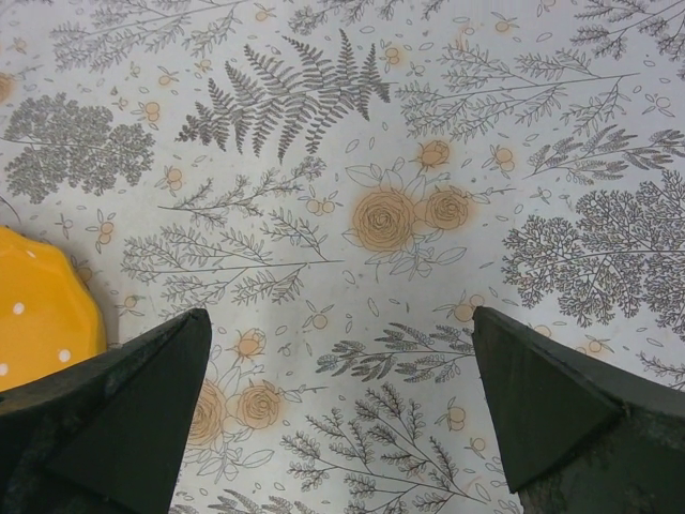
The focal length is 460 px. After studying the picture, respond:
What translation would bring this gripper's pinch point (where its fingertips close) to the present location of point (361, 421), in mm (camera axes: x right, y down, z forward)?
(12, 79, 127)

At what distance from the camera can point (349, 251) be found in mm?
301

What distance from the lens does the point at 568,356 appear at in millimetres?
100

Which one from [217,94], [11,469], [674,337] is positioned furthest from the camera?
[217,94]

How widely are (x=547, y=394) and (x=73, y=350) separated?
30.2 centimetres

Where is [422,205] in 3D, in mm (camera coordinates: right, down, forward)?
(52, -34, 302)

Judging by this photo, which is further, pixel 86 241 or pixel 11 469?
pixel 86 241

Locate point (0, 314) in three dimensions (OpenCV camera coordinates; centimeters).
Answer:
(-23.5, 3.9, 31.5)

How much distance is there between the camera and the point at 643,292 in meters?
0.27

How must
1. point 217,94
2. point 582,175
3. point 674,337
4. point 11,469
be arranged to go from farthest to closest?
point 217,94
point 582,175
point 674,337
point 11,469

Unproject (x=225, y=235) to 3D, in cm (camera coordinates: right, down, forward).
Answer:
(-8.0, -1.5, 31.6)

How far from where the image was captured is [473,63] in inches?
12.58

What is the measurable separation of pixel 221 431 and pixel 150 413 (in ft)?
0.65

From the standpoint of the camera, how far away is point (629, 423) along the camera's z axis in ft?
0.22

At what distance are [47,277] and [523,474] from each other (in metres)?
0.32

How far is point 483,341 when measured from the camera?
138 mm

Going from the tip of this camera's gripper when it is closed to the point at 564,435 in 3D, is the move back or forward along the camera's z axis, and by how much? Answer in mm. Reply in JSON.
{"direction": "back", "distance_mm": 62}

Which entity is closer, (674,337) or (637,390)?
(637,390)

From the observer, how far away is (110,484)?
0.09 meters

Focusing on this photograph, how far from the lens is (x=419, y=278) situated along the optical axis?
29.1 centimetres

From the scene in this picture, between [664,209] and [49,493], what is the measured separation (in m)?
0.33

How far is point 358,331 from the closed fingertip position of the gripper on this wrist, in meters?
0.14

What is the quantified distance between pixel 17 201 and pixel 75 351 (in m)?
0.13

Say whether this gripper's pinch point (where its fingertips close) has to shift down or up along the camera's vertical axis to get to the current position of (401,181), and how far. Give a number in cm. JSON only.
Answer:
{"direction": "up", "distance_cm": 7.0}

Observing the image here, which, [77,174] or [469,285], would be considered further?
[77,174]

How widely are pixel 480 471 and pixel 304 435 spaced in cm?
10.4

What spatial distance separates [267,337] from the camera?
0.30m
